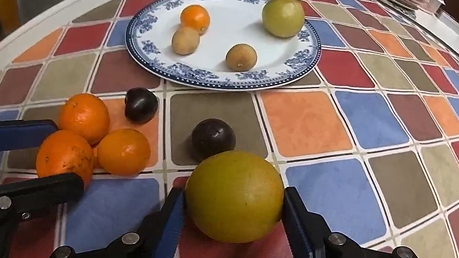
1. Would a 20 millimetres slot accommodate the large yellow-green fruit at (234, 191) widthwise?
no
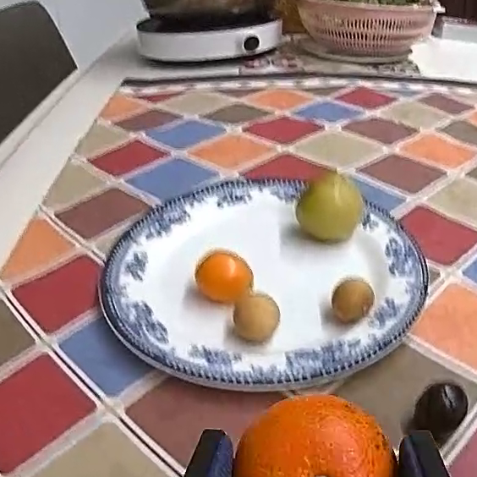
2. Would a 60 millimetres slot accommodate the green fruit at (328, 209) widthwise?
yes
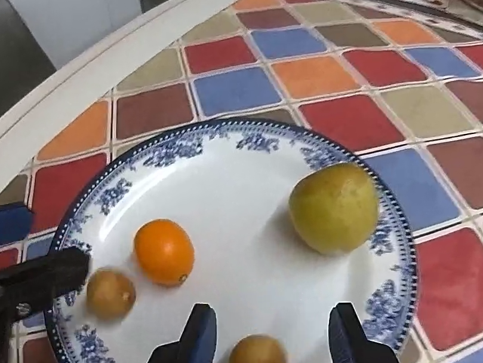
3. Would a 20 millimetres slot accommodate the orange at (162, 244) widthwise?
no
